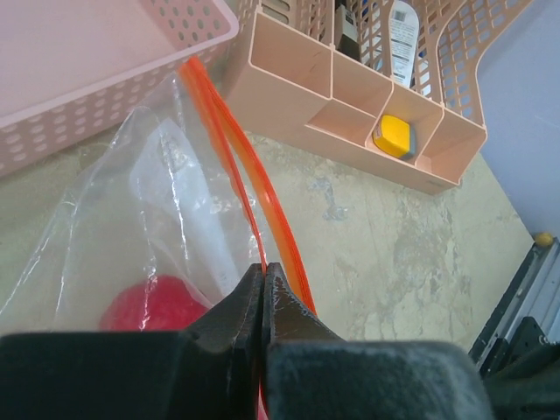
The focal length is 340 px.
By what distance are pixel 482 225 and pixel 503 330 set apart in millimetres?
156

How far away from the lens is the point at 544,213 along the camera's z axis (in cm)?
60.2

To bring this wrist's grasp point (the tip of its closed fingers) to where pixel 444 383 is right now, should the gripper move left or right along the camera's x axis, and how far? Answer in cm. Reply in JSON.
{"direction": "right", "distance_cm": 2.2}

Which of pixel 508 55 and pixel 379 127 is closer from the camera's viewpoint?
pixel 379 127

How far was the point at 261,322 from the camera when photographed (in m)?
0.086

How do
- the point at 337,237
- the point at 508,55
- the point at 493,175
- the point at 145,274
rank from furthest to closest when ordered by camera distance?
the point at 493,175 > the point at 508,55 > the point at 337,237 > the point at 145,274

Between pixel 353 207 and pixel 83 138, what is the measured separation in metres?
0.285

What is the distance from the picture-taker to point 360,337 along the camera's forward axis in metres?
0.033

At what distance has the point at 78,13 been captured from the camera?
12.16 inches

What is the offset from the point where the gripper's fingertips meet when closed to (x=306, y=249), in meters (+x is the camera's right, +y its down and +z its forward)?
(0.031, 0.014, 0.211)

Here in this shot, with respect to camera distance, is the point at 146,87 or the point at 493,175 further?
the point at 493,175

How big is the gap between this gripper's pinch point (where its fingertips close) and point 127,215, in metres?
0.170

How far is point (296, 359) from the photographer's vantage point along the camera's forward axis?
3.1 cm

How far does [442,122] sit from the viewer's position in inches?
16.76

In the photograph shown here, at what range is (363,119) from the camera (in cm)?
37.7

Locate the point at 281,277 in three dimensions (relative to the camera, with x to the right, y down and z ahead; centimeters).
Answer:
(-0.1, 2.3, 12.2)

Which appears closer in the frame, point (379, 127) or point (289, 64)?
point (289, 64)

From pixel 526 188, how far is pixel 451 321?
1.091 feet

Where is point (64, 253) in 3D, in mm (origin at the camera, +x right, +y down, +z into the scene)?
(-166, 30, 254)

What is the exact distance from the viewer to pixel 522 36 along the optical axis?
511mm

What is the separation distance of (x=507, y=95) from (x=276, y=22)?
0.454m

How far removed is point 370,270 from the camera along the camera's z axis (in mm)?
392

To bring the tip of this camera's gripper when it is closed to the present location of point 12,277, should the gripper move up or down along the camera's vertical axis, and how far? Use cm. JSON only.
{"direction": "down", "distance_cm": 2.1}

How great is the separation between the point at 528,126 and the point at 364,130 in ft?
1.175

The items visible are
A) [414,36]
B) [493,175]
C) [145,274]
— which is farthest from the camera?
[493,175]

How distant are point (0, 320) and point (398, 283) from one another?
0.375m

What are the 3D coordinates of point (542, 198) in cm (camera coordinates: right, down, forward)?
(45.5, -2.6, 59.4)
